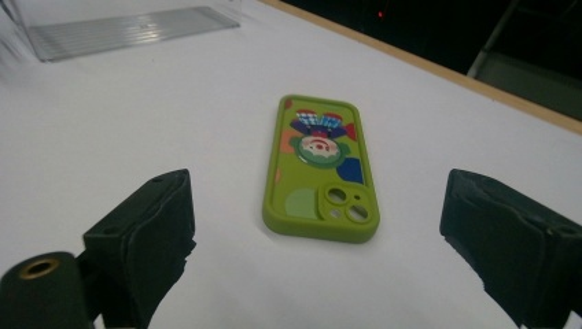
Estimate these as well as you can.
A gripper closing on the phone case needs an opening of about 7.3 cm.
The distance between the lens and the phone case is 19.0 cm.
